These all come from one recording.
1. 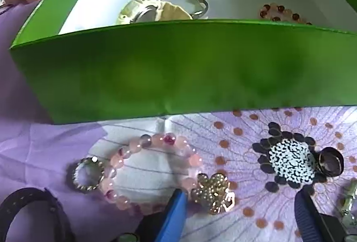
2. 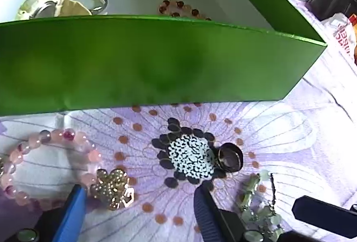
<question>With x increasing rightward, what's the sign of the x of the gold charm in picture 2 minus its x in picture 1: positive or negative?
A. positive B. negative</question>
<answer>B.</answer>
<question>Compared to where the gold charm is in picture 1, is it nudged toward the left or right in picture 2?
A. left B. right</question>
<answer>A.</answer>
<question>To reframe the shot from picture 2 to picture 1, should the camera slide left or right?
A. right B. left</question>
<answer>B.</answer>
